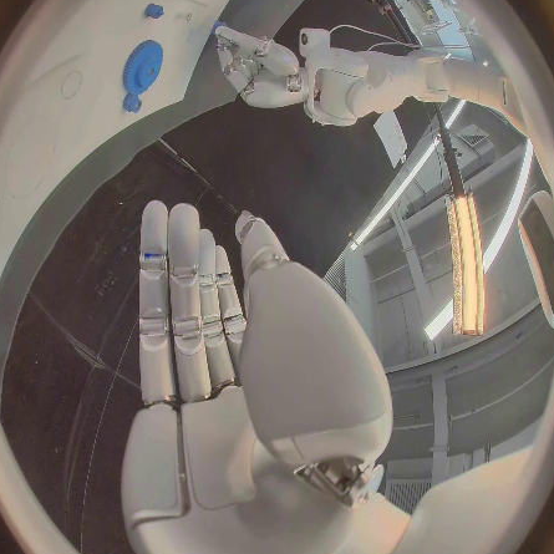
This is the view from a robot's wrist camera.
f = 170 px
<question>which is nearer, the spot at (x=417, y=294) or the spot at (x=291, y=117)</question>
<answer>The spot at (x=291, y=117).</answer>
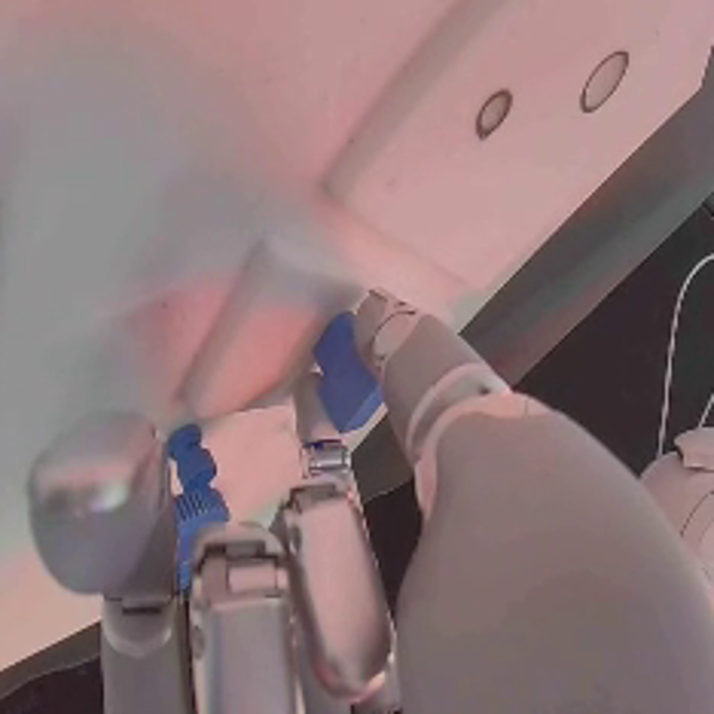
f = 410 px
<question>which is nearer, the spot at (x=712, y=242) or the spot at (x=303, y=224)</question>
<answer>The spot at (x=303, y=224).</answer>
